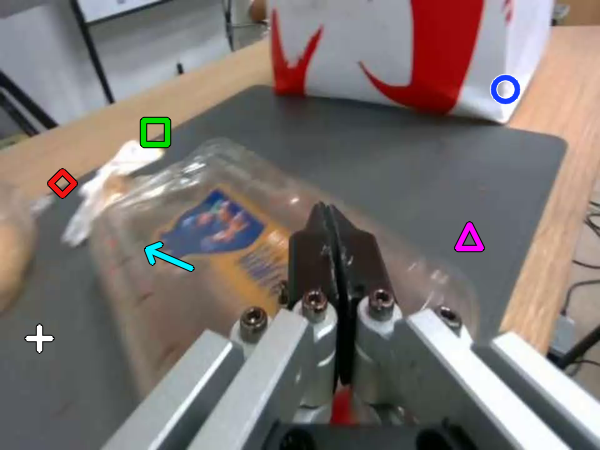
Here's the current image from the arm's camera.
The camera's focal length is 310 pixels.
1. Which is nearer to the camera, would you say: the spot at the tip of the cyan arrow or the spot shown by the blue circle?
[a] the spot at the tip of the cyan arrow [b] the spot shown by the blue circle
a
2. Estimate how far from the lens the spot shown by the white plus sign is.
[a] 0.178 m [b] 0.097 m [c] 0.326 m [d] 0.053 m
a
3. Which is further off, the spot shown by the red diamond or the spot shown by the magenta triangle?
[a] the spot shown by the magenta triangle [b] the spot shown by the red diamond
b
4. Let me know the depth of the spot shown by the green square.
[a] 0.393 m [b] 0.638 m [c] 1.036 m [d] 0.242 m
a
